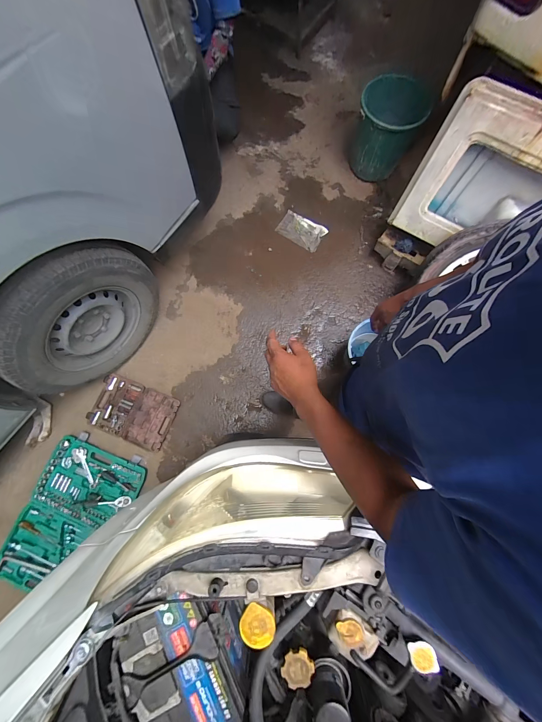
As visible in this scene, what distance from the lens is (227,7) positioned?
4.310 ft

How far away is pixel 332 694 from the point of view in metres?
0.506

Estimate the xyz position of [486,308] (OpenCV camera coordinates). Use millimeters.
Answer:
(150, -37, 189)

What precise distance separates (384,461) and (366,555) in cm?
24.8

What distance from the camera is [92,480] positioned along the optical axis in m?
1.314

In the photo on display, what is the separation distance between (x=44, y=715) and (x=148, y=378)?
4.124ft

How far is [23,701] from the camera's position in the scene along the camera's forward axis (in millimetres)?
371

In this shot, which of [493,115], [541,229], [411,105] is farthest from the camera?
[411,105]

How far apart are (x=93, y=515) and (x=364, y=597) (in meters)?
1.297

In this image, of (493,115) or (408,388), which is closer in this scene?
(408,388)

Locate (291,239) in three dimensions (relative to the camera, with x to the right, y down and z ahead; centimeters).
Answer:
(12.4, -72.5, 162.2)

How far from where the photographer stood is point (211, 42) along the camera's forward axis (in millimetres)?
1288

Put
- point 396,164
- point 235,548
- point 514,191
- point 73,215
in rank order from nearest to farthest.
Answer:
point 235,548, point 73,215, point 514,191, point 396,164

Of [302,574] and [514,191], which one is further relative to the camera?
[514,191]

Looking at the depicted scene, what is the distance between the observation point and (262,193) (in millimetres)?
1704

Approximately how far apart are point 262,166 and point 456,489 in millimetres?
2072

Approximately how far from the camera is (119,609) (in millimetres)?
438

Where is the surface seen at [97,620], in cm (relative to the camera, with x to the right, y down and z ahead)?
(-27.1, 40.5, 42.3)

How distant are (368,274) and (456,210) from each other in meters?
0.468

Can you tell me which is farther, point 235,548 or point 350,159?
point 350,159

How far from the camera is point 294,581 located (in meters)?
0.471

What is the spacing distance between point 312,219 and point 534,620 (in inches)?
71.83

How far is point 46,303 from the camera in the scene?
2.938 feet
